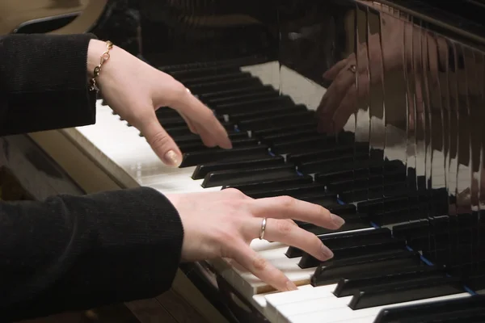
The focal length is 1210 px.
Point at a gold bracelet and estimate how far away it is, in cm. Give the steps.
Location: (99, 67)
Edges: (91, 90), (110, 41)
Apparent span = √((110 − 91)² + (90 − 41)²) = 53 px
Actual span ≈ 4.9 cm
Distance = focal length × actual span ÷ apparent span = 1210 × 4.9 ÷ 53 = 111.9 cm
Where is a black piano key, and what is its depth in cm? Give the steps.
Location: (405, 291)
Edges: (350, 300), (461, 283)
Apparent span = √((461 − 350)² + (300 − 283)²) = 112 px
Actual span ≈ 8.4 cm
Distance = focal length × actual span ÷ apparent span = 1210 × 8.4 ÷ 112 = 90.8 cm
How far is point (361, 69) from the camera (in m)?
0.993
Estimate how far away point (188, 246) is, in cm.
94.3
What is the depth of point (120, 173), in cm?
116.7
